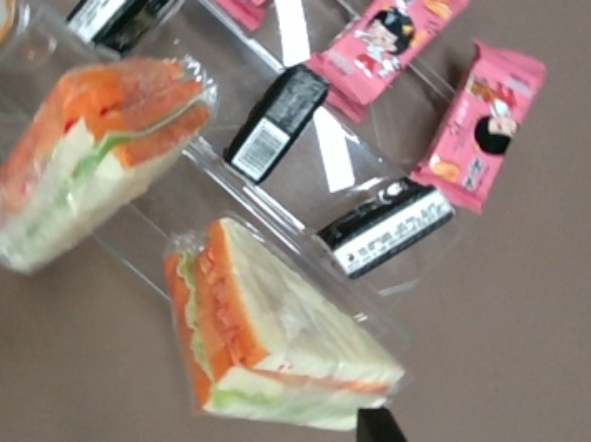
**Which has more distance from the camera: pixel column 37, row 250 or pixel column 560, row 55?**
pixel column 560, row 55

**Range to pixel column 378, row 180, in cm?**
53.1

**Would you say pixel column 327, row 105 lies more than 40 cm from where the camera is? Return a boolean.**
True

